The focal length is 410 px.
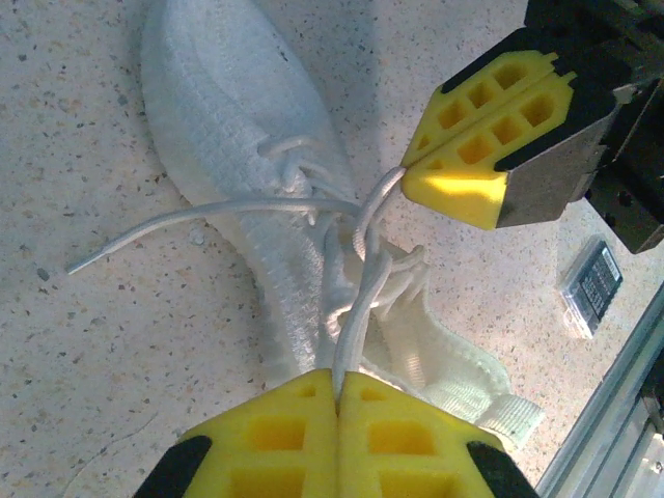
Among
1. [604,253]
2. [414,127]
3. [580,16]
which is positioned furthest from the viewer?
[604,253]

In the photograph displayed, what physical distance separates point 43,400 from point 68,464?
0.092ft

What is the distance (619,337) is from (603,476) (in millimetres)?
128

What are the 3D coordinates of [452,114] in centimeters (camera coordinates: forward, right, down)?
(15.6, 4.7, -5.2)

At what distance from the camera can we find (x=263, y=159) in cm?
16.9

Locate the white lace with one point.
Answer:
(358, 301)

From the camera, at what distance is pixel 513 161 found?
0.133 metres

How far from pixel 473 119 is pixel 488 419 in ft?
0.370

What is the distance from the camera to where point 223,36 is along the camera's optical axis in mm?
186

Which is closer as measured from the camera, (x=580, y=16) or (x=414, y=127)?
(x=580, y=16)

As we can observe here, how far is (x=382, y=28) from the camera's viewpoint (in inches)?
10.89

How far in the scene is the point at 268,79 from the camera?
0.195 metres

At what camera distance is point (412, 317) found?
168 millimetres

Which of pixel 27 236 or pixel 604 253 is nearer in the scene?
pixel 27 236

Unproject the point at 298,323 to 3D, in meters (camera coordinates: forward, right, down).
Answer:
(0.168, -0.014, 0.031)

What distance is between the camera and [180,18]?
0.173 meters

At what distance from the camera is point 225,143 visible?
16.8 cm

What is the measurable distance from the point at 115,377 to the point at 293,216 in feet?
0.340
